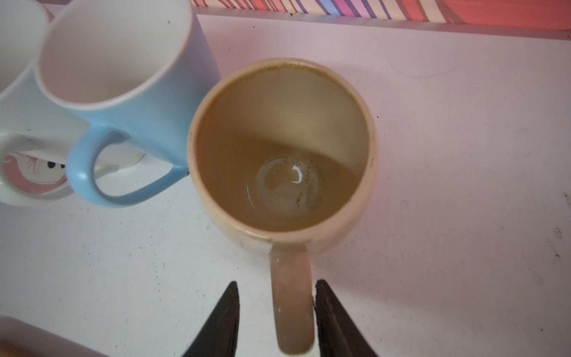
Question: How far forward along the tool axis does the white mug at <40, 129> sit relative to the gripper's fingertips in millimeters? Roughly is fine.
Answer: 50

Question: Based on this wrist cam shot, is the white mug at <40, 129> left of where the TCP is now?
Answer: Yep

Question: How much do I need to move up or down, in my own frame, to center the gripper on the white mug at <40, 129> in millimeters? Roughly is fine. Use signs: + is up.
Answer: +60

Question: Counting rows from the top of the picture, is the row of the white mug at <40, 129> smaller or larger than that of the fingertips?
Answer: Smaller

